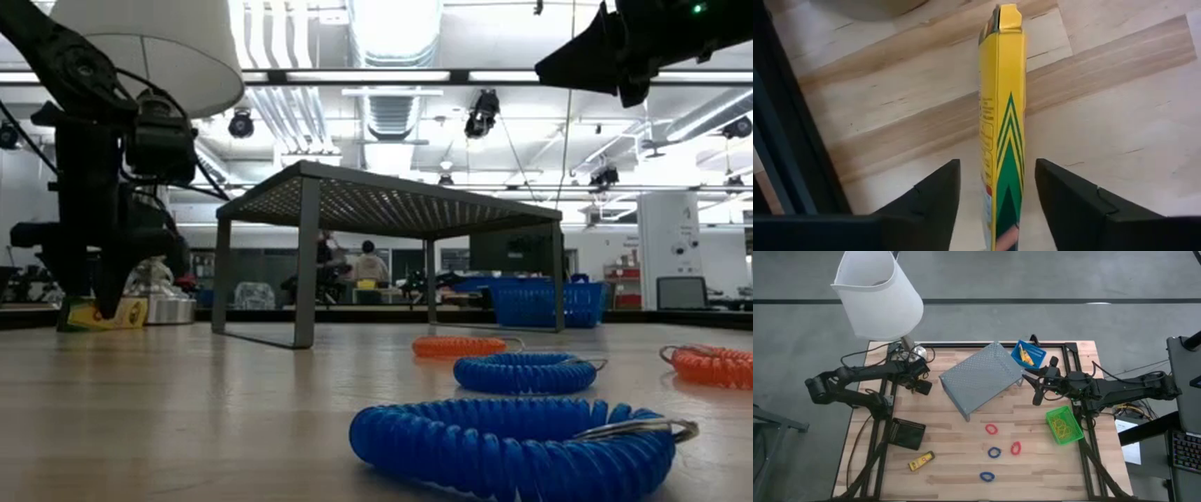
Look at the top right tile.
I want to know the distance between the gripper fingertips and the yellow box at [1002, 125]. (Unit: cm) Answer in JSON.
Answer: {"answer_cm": 3}
